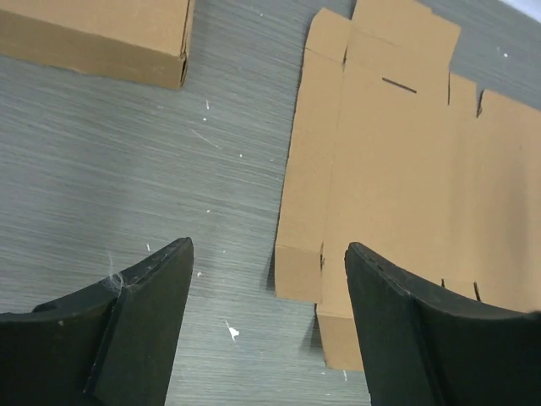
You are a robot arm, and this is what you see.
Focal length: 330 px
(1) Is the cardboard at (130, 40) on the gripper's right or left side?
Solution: Left.
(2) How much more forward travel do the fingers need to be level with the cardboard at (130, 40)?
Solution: Roughly 21.1 centimeters.
